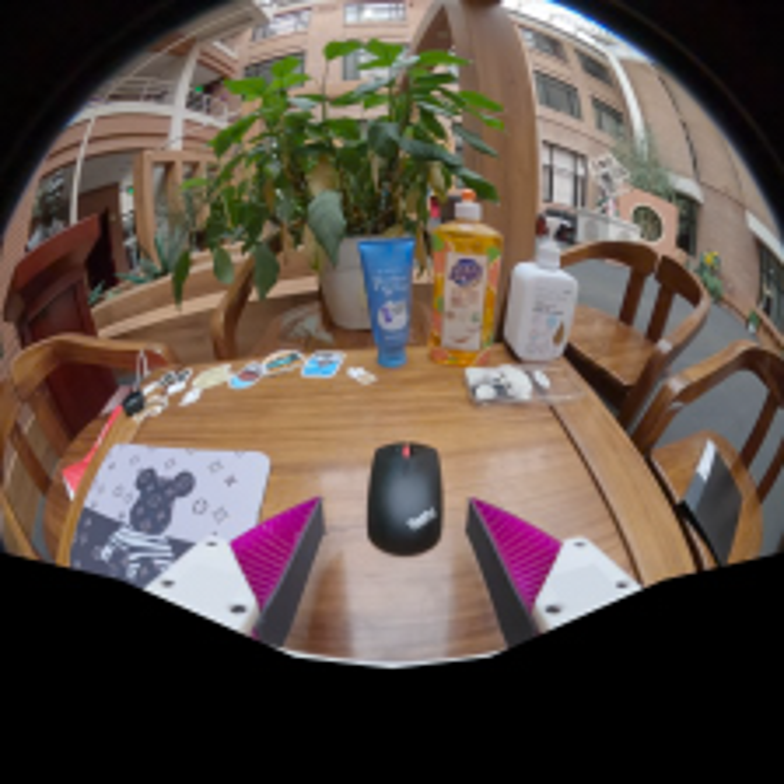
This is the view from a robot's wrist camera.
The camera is 8.4 inches above the tabletop.
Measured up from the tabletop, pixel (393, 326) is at 2.2 inches.
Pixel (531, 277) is 4.8 inches above the tabletop.
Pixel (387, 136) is 13.8 inches above the tabletop.
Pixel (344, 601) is 0.0 inches above the tabletop.
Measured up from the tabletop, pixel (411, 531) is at 0.8 inches.
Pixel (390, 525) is 0.8 inches above the tabletop.
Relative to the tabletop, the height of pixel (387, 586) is 0.0 inches.
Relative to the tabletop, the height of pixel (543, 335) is 1.8 inches.
